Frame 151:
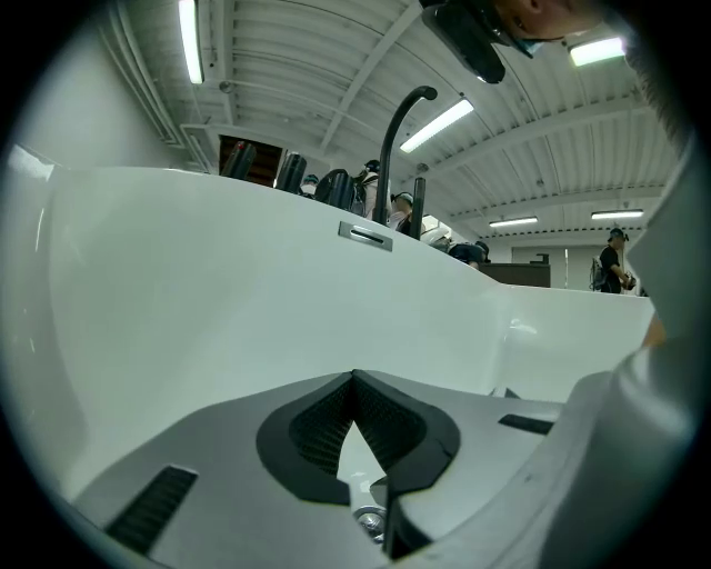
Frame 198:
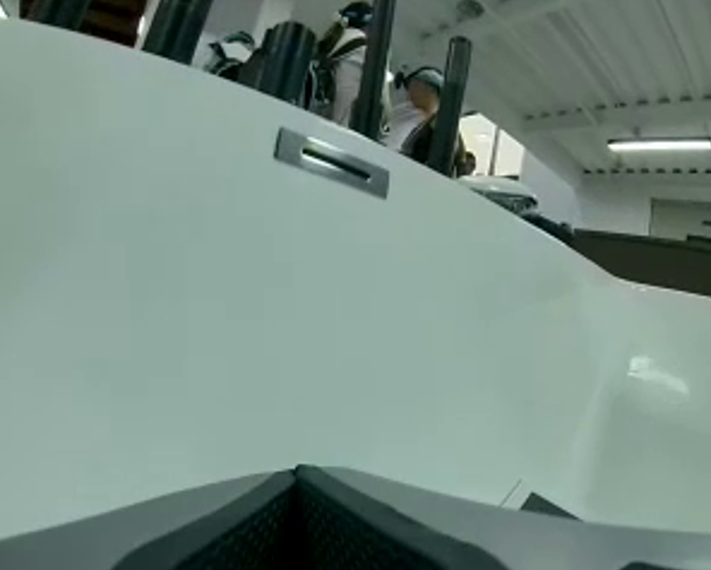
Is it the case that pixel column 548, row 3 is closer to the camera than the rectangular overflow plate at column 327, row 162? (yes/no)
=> no
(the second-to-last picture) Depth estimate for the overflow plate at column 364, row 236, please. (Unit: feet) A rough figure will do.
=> 1 foot
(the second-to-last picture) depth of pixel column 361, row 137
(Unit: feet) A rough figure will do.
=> 7 feet
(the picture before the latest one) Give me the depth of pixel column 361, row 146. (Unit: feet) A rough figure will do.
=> 8 feet
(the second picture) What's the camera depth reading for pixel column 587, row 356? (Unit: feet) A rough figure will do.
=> 2 feet
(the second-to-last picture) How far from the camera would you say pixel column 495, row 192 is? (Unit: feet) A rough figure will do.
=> 8 feet
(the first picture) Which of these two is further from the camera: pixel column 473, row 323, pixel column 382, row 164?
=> pixel column 473, row 323
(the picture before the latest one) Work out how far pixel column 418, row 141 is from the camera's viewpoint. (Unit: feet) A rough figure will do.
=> 6 feet
